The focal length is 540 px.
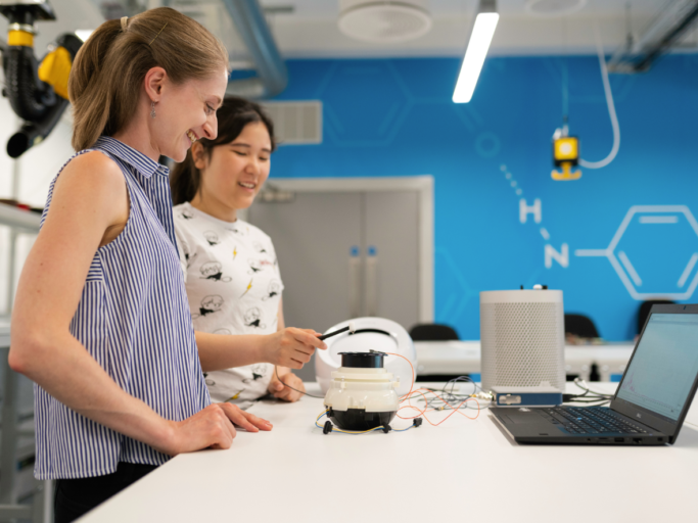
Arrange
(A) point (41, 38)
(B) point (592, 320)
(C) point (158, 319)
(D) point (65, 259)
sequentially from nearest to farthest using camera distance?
1. (D) point (65, 259)
2. (C) point (158, 319)
3. (A) point (41, 38)
4. (B) point (592, 320)

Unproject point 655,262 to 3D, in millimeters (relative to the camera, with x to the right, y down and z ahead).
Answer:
(2627, 4, 4612)

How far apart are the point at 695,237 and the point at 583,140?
127 centimetres

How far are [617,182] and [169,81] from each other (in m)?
4.60

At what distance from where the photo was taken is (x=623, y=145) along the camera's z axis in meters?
4.68

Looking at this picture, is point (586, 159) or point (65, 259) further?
point (586, 159)

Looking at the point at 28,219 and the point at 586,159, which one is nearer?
the point at 28,219

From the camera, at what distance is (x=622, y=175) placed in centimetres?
466

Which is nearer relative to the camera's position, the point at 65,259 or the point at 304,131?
the point at 65,259

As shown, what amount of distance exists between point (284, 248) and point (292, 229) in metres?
0.18

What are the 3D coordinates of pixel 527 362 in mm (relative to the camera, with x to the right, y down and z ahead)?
(434, 244, 1309)

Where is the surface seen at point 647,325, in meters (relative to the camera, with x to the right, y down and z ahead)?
(0.67, 0.14, 1.21)

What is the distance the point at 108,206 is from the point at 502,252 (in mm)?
4218

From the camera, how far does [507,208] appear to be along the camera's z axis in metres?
4.67

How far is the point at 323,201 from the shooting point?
467cm

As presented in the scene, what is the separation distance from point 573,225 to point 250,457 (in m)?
4.40

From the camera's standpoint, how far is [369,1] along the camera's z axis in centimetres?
300

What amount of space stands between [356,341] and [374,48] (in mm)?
3851

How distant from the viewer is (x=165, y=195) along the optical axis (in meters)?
0.98

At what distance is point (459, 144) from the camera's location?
4.73 meters

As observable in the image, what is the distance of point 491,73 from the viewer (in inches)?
188

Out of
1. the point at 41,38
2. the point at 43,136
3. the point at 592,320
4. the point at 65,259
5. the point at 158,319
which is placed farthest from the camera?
the point at 592,320

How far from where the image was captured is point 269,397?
4.80 ft
